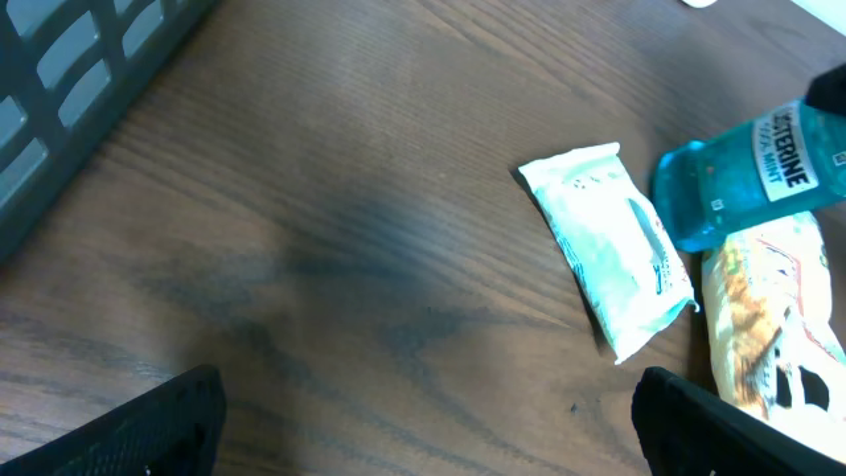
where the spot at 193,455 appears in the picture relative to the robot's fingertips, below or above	Below.
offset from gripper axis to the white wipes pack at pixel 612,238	Right by 0.10 meters; down by 0.03 meters.
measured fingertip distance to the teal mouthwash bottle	0.24 meters.
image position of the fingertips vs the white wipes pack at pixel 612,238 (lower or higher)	Lower.
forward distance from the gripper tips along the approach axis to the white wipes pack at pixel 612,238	0.14 meters.
